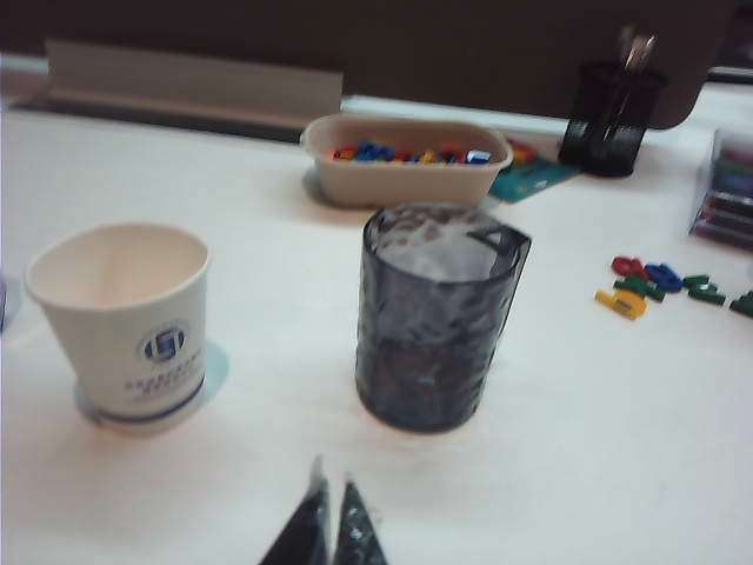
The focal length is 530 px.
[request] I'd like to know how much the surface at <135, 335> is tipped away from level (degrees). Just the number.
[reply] 85
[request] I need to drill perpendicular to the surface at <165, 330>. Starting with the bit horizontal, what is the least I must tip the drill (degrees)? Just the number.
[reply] 6
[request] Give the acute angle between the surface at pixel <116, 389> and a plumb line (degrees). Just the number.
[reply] 5
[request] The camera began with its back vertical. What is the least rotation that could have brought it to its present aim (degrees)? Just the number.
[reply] 36
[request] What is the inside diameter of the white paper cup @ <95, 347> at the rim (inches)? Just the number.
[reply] 2.6
